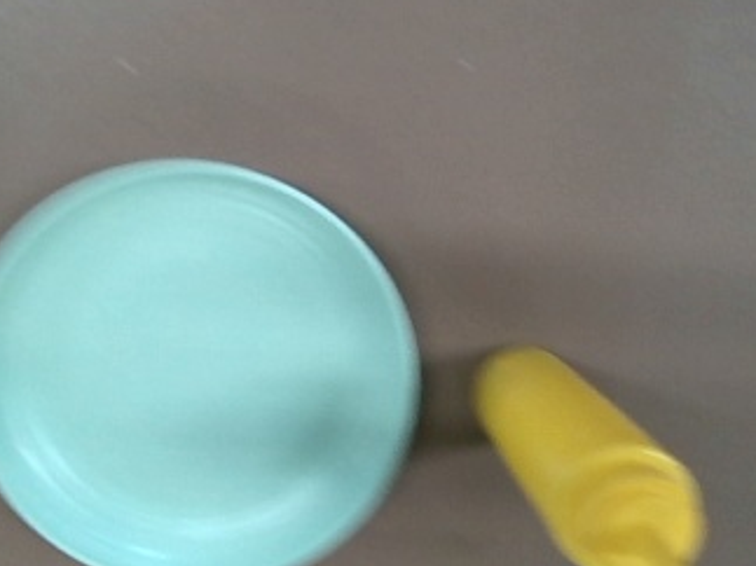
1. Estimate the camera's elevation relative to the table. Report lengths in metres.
0.412 meters
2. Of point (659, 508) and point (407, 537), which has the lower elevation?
point (407, 537)
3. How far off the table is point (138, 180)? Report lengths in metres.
0.017 meters
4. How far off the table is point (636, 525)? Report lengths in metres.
0.155 meters
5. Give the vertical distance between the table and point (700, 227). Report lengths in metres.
0.000 meters
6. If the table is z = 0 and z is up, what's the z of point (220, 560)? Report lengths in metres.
0.019 meters
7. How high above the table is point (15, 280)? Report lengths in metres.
0.019 meters
